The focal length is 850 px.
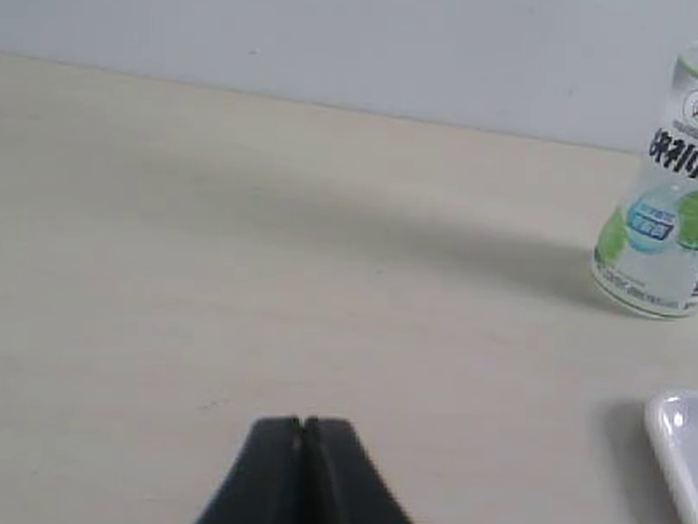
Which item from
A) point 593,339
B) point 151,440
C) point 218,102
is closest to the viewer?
point 151,440

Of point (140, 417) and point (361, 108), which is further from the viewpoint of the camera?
point (361, 108)

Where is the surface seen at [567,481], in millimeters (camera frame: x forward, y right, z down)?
(378, 95, 95)

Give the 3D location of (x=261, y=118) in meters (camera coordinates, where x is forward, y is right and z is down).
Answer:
(0.623, -0.064, -0.106)

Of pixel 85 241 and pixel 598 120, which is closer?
pixel 85 241

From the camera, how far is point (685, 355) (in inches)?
18.61

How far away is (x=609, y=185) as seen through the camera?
0.633 metres

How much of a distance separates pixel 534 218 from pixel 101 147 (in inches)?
11.34

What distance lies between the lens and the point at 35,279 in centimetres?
42.2

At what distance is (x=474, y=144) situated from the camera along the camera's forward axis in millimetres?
653

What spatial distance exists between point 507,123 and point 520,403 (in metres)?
0.353

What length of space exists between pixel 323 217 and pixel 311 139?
0.107 m

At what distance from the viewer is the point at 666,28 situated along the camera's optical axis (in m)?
0.665

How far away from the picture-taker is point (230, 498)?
9.2 cm

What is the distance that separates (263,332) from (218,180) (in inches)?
5.94

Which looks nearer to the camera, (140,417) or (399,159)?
(140,417)

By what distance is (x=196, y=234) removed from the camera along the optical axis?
1.580ft

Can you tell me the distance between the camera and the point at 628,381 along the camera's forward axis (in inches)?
17.34

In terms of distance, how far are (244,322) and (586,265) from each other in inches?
8.95

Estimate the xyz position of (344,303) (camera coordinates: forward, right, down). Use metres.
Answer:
(0.454, -0.002, 0.022)

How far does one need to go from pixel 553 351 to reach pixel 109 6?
0.423 metres

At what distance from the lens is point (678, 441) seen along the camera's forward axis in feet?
1.354

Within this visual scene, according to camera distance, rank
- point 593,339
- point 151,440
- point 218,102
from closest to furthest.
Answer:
point 151,440 < point 593,339 < point 218,102
